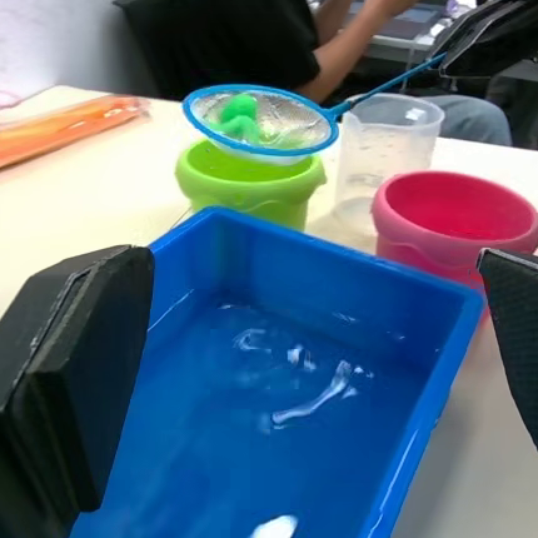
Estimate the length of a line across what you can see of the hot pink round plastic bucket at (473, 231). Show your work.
Actual size ≈ 10.0 cm
Edges: (376, 198), (532, 252)
Size in the image = √((532 - 376)² + (252 - 198)²) = 165 px
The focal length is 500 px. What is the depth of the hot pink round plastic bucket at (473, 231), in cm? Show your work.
Depth = focal length × actual size / size in the image = 500 × 10.0 / 165 = 30.3 cm
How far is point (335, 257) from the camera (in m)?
0.303
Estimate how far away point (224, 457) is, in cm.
25.3
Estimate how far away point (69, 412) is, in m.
0.061
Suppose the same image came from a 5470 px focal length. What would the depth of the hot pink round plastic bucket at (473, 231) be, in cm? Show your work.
Depth = focal length × actual size / size in the image = 5470 × 10.0 / 165 = 331.5 cm
